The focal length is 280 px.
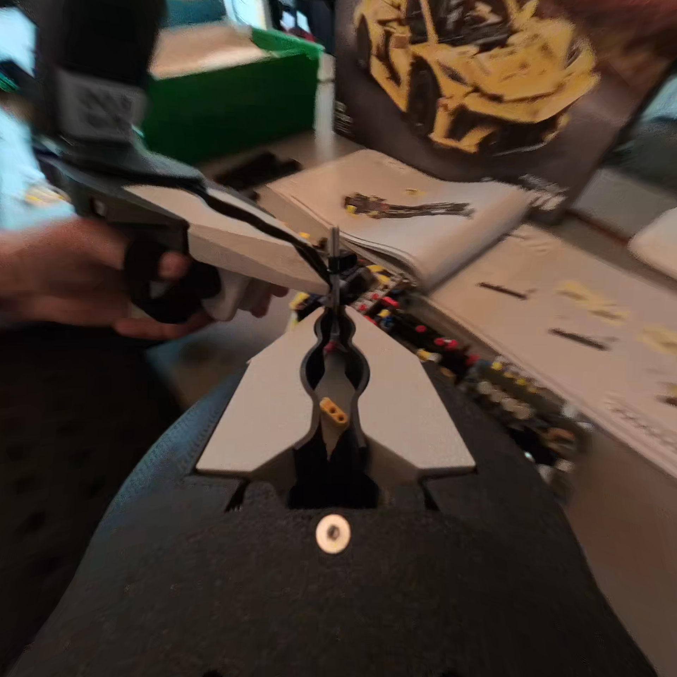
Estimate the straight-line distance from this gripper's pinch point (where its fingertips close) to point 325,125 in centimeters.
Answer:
51.6

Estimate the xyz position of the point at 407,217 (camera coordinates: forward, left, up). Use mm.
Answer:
(326, -79, 139)

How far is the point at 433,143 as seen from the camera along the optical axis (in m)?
0.386

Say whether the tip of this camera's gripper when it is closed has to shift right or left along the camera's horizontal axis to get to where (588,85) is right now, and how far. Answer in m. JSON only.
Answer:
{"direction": "right", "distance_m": 0.233}

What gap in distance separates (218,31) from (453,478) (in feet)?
2.376

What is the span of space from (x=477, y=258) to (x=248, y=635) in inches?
13.13

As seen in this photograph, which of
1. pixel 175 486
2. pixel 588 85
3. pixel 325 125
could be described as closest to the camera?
pixel 175 486

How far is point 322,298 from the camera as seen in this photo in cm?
23.3

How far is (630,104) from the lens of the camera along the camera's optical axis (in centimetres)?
25.3

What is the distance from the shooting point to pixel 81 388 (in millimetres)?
183

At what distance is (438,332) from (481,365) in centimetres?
5.0

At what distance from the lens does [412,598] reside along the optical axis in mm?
42

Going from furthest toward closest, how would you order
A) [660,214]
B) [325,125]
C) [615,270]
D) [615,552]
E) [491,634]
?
[325,125] → [660,214] → [615,270] → [615,552] → [491,634]

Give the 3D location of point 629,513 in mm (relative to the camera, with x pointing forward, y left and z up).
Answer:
(175, -180, -108)

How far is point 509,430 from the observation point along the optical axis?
189mm

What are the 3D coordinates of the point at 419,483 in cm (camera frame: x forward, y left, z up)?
(6.2, -1.8, -3.2)

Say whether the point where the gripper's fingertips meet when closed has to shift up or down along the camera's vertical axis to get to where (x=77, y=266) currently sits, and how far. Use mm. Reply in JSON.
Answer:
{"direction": "up", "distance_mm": 25}

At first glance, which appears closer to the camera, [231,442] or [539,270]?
[231,442]

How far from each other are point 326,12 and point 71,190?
149.4 centimetres

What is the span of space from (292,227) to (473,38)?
274 millimetres

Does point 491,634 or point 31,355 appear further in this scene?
point 31,355

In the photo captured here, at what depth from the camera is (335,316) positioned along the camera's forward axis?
0.454 ft

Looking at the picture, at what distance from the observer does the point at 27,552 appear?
13.2 cm

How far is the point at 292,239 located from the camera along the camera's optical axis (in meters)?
0.147

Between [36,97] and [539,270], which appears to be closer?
[36,97]

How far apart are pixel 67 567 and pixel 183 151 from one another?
0.461 metres

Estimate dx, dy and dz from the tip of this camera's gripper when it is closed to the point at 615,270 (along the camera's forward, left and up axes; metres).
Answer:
(0.147, -0.292, 0.056)
